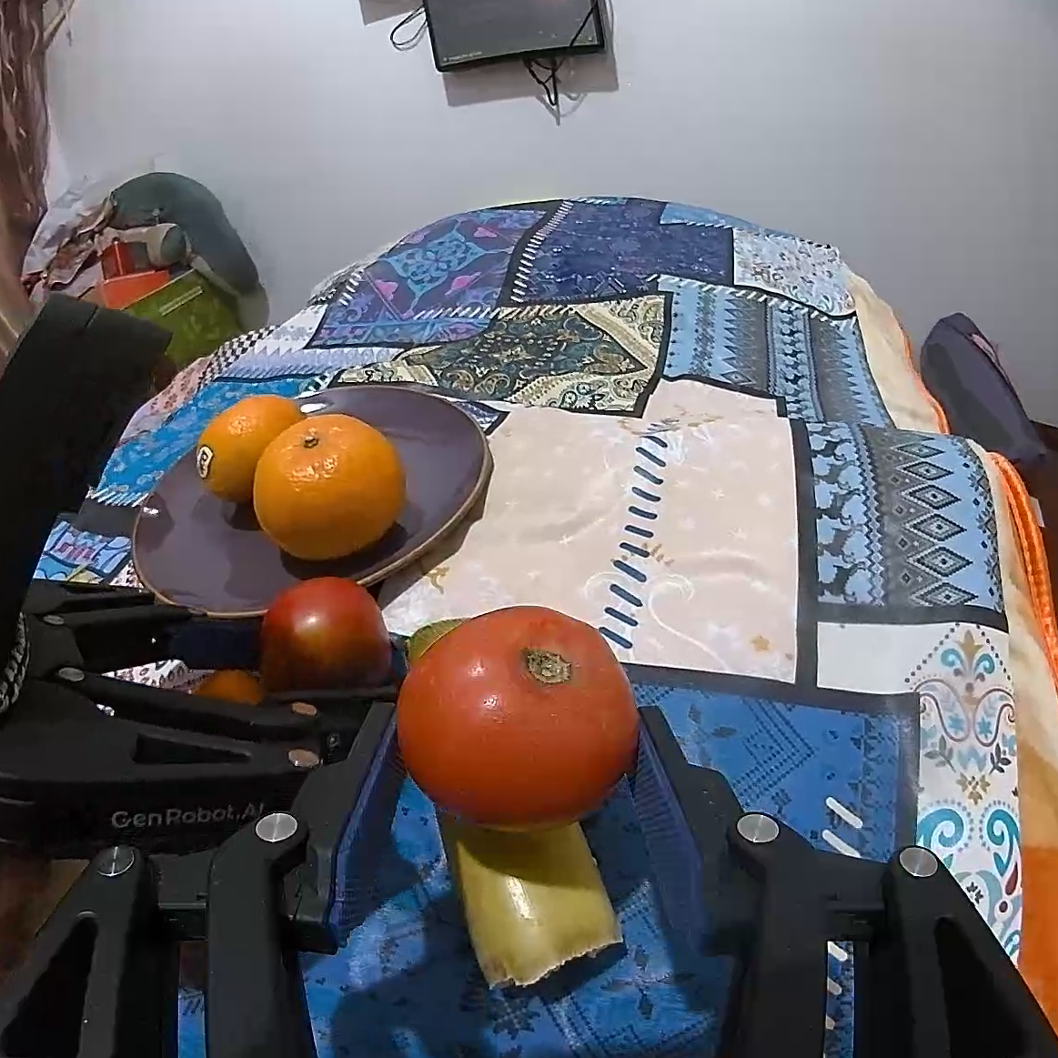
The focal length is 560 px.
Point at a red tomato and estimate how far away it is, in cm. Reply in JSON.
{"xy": [515, 719], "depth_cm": 9.4}
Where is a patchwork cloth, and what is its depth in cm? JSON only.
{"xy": [808, 575], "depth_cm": 18.3}
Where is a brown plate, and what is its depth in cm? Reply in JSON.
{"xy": [201, 550], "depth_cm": 25.8}
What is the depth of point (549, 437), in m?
0.278
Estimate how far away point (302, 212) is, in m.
1.267
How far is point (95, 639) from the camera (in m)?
0.137
